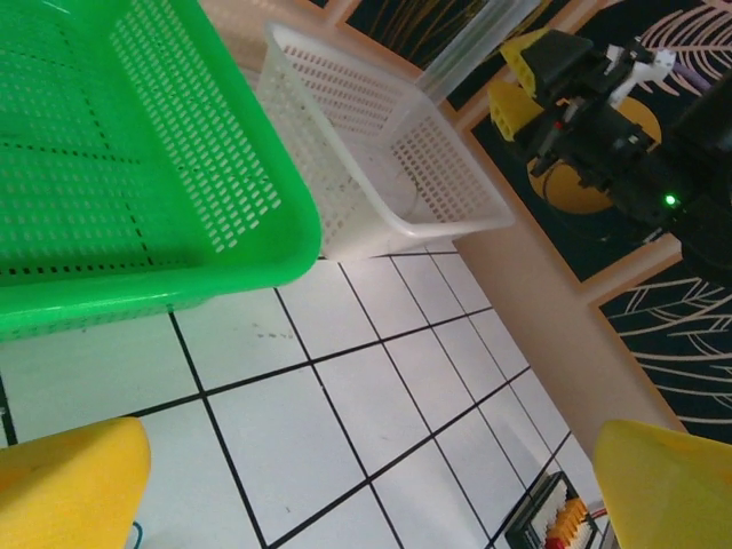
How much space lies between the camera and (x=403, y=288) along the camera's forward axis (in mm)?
535

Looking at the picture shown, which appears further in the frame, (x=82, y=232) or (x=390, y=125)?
(x=390, y=125)

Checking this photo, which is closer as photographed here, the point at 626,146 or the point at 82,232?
the point at 82,232

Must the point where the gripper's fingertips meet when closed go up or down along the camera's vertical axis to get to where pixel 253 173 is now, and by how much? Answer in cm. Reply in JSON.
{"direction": "up", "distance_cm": 11.0}

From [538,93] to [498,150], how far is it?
1.235ft

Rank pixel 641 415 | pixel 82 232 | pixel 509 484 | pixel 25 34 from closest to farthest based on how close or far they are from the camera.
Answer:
pixel 82 232, pixel 25 34, pixel 509 484, pixel 641 415

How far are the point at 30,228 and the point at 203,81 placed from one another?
16.5cm

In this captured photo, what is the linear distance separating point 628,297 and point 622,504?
2.093ft

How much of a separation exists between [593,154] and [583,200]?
319 mm

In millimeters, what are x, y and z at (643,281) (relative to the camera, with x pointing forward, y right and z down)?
(623, 388, 7)

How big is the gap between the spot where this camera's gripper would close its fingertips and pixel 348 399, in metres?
0.288

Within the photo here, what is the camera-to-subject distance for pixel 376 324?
1.506 ft

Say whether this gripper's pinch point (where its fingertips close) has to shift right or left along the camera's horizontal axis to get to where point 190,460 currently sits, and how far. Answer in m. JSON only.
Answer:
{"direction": "left", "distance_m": 0.102}

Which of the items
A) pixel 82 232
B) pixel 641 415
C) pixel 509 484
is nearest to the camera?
pixel 82 232

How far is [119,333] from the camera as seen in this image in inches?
10.83

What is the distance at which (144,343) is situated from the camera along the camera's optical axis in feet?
0.925

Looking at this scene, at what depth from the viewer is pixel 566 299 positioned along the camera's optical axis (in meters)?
0.680

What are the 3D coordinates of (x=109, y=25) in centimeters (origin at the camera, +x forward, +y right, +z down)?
(39.3, -22.4, -22.1)

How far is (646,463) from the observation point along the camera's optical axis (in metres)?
0.079

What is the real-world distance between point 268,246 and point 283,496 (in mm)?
165

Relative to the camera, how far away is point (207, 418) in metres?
0.283

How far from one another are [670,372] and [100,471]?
2.328ft

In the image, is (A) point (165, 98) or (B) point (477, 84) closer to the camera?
(A) point (165, 98)

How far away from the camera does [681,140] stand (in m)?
0.346

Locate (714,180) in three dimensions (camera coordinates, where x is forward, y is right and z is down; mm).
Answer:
(335, 262, -73)

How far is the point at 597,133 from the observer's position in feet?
1.215

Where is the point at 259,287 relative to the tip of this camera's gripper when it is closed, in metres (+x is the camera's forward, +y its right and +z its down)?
(0.152, -0.058, -0.028)
